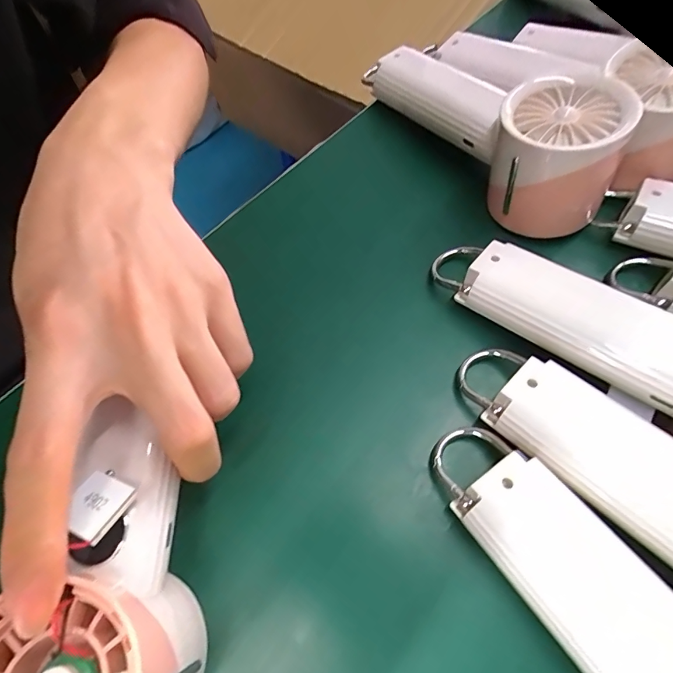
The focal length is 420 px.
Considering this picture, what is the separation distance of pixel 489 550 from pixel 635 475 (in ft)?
0.208

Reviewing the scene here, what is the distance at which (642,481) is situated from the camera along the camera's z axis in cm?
16.1

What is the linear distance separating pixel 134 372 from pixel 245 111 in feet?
2.020

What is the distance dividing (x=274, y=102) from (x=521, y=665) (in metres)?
0.643

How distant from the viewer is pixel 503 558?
15.8 cm

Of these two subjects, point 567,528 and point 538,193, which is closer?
point 567,528

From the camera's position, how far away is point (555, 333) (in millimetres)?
191

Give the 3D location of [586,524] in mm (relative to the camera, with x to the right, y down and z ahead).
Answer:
(94, 71, 159)

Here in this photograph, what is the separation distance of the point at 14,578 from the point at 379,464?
0.861 ft

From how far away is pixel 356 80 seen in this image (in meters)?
0.423

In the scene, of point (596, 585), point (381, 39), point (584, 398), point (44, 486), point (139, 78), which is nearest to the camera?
point (44, 486)

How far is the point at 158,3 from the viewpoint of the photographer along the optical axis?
27.0 centimetres

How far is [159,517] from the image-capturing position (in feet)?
0.516

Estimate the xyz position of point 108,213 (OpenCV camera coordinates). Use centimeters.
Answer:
(-8.8, -4.8, 16.4)

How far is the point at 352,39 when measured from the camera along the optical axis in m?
0.423

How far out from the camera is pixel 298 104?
1.813 ft

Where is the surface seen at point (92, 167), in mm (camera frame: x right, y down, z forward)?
(-99, -68, 171)

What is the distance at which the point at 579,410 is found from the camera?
0.176 m

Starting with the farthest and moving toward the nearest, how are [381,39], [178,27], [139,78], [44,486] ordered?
[381,39]
[178,27]
[139,78]
[44,486]

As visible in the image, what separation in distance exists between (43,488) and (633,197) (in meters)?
0.312

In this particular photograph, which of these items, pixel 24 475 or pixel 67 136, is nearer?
pixel 24 475

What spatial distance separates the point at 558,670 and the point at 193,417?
169 millimetres

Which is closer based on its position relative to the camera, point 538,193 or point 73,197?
point 73,197
